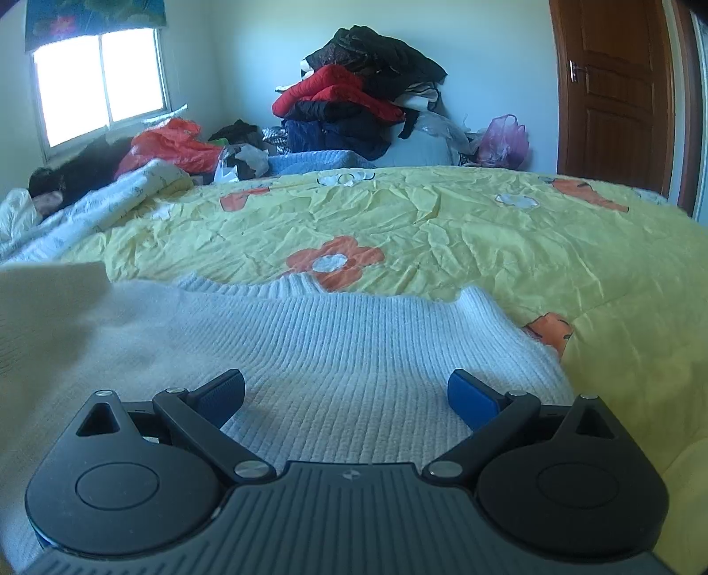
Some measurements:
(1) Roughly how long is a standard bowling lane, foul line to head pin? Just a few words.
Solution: About 18.3 m (60 ft)
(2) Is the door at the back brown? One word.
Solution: Yes
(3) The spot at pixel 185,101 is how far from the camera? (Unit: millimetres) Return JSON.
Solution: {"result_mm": 2043}
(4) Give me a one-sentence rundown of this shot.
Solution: A gripper is held over a pale ribbed knit garment on a bed with a yellow floral cover, with heaps of clothes, a window and a brown door in the background.
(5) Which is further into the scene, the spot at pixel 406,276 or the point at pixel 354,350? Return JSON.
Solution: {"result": "spot at pixel 406,276"}
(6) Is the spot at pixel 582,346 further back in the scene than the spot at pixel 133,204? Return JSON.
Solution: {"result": false}
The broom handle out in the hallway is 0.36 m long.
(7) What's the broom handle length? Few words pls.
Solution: 0.36 m
